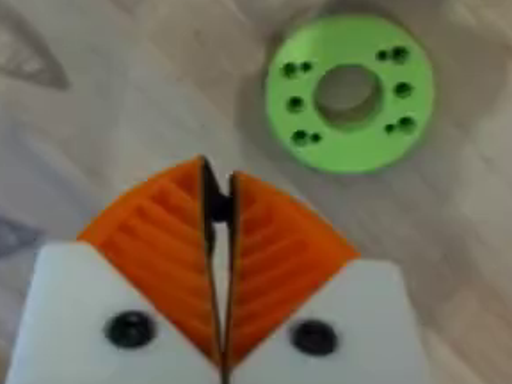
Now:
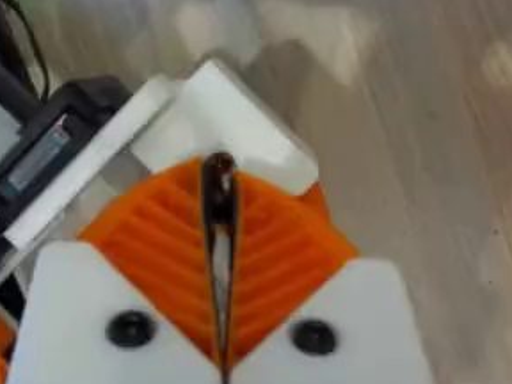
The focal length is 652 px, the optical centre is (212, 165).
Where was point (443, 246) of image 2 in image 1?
[143, 113]
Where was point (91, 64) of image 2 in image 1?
out of view
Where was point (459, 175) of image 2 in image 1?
[119, 43]
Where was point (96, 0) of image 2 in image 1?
out of view
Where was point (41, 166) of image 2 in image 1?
out of view
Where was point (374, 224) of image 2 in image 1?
[78, 123]
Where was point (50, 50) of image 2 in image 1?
out of view
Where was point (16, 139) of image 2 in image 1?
out of view
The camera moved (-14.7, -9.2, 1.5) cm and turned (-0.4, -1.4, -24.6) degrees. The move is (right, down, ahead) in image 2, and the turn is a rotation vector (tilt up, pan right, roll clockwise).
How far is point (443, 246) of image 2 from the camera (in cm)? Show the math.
Match in image 1: (143, 113)
Lens distortion: small
Without the rotation = (143, 113) rotated by (0.4, 1.4, 24.6) degrees = (187, 88)
Parallax in x = 187 - 443 = -256 px
Pixels from centre = 187 - 212 = -25 px
Depth = (focal length · move right - pixels from centre · move ahead) / parallax = (652 · (-14.7) - (-25) · 1.5) / (-256) = (-9584.4 - (-37.5)) / (-256) = -9546.9 / (-256) = 37.3 cm
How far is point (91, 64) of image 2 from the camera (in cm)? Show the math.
Match in image 1: out of view, so can't triangulate
Depth ≈ 39.8 cm
